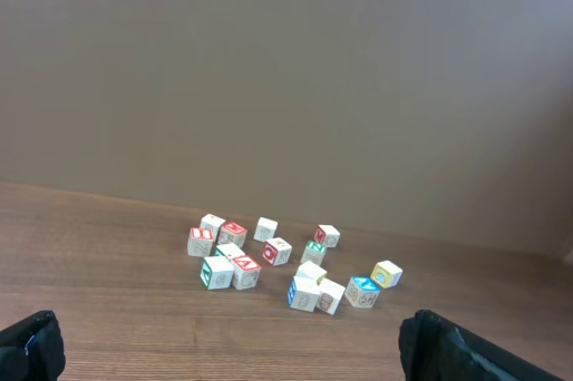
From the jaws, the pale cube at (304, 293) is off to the right as seen in the photo.
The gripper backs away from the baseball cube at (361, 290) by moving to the left.
